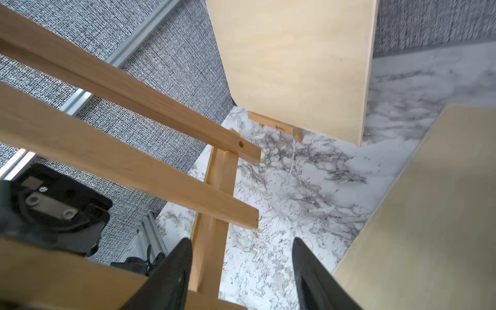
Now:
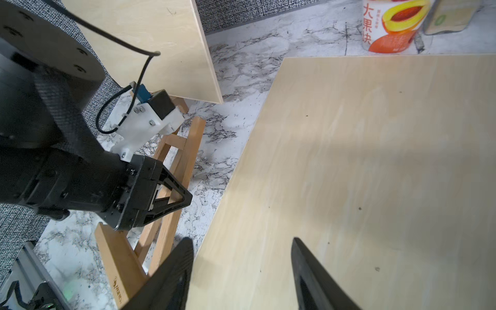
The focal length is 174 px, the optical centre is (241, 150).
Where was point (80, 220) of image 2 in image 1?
[191, 211]
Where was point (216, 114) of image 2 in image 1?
[338, 151]
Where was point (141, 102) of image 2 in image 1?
moved
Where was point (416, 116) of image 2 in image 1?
out of view
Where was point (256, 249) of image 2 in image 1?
out of view
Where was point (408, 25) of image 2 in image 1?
out of view
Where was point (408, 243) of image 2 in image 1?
out of view
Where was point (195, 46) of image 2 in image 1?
[351, 90]
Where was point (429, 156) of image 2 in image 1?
out of view
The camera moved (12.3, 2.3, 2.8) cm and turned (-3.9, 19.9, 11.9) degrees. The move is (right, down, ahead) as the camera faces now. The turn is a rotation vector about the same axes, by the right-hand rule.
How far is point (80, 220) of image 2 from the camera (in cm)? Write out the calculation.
In image 1: (191, 211)
Lens distortion: small
With the camera's turn undone = (191, 211) rotated by (3.9, -19.9, -11.9) degrees = (134, 224)
Parallax in x = 134 - 80 = 54 px
Pixels from centre = 134 - 241 = -107 px
Depth = (focal length * move right - pixels from centre * move ahead) / parallax = (174 * 12.3 - (-107) * 2.8) / 54 = (2140.2 - (-299.6)) / 54 = 2439.8 / 54 = 45.2 cm
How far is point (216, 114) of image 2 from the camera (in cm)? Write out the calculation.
In image 1: (338, 151)
Lens distortion: small
With the camera's turn undone = (338, 151) rotated by (3.9, -19.9, -11.9) degrees = (267, 128)
Parallax in x = 267 - 216 = 51 px
Pixels from centre = 267 - 241 = 26 px
Depth = (focal length * move right - pixels from centre * move ahead) / parallax = (174 * 12.3 - 26 * 2.8) / 51 = (2140.2 - 72.8) / 51 = 2067.4 / 51 = 40.5 cm
